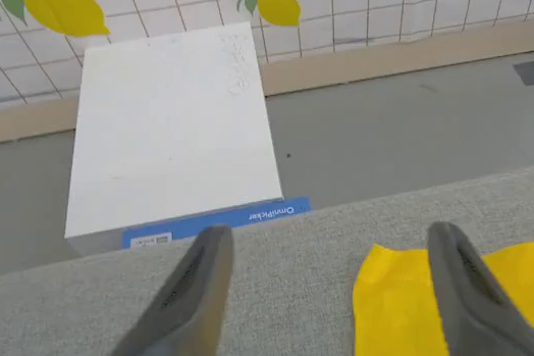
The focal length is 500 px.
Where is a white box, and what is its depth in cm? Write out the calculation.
Pixel: (174, 158)
Edges: (74, 154), (266, 117)
Apparent size = sqrt((266 - 74)^2 + (154 - 117)^2) = 196 px
Actual size: about 22.0 cm
Depth = focal length * actual size / apparent size = 500 * 22.0 / 196 = 56.1 cm
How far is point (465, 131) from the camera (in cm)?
74.0
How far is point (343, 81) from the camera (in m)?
0.784
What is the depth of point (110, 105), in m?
0.602
